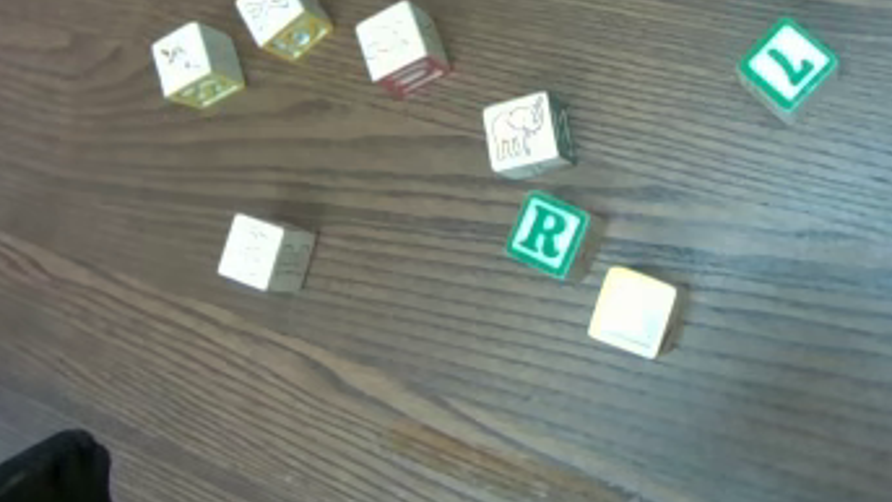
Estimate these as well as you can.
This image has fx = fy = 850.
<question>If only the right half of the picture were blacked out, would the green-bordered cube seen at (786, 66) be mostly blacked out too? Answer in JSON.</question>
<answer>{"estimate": "yes"}</answer>
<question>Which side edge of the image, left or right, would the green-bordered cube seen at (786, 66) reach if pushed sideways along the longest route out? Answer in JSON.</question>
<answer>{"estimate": "left"}</answer>
